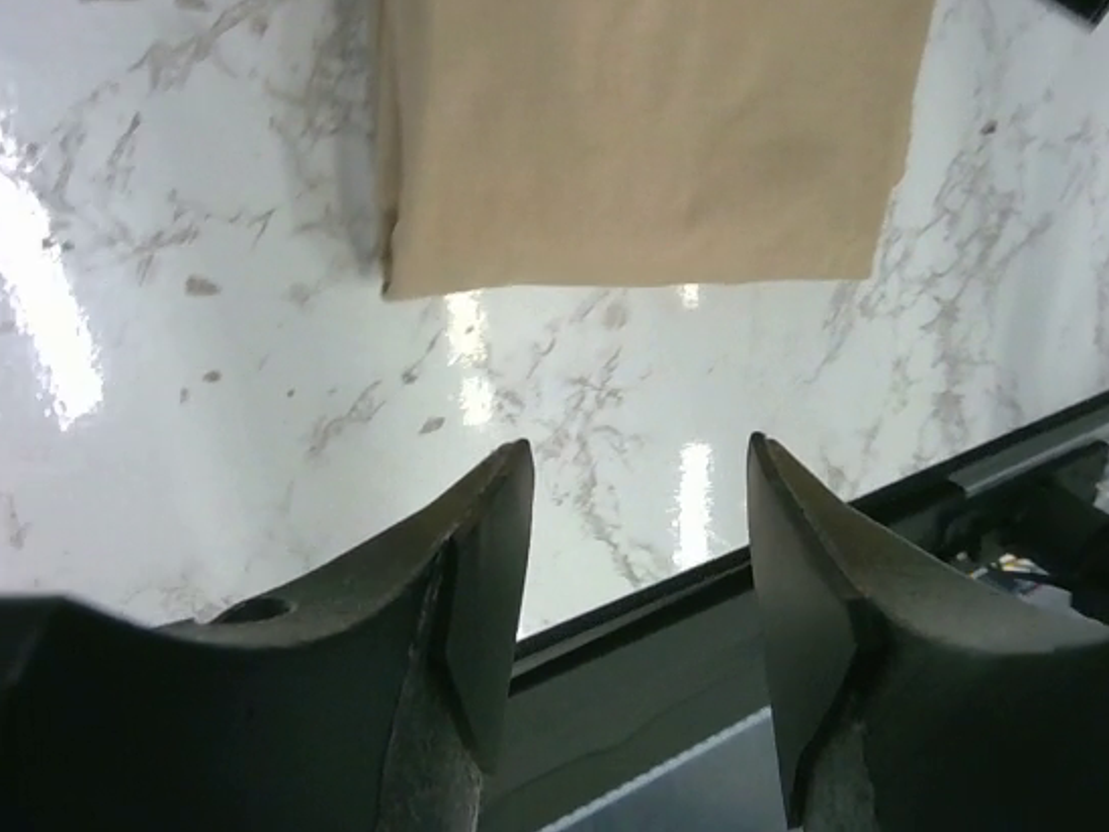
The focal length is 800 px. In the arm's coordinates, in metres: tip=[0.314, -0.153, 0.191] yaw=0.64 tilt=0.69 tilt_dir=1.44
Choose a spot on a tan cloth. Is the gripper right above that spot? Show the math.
Tan cloth: at (648, 67)
Spot straight below the gripper: (404, 245)
Error right in the picture ≈ 0.097 m
Error up in the picture ≈ 0.058 m
Picture right, in the arm's axes = (cos(yaw), sin(yaw)) = (cos(0.64), sin(0.64)) = (0.802, 0.597)
Picture up, in the arm's axes = (-sin(yaw), cos(yaw)) = (-0.597, 0.802)
Move = error right × picture right + error up × picture up = 0.097 × (0.802, 0.597) + 0.058 × (-0.597, 0.802) = (0.043, 0.104) m
Goal = tip + move = (0.314, -0.153) + (0.043, 0.104) = (0.357, -0.049) m
Distance to move = √(0.043² + 0.104²) = 0.113 m
Lined up (within 0.02 m)? 0.113 ≥ 0.02, so no
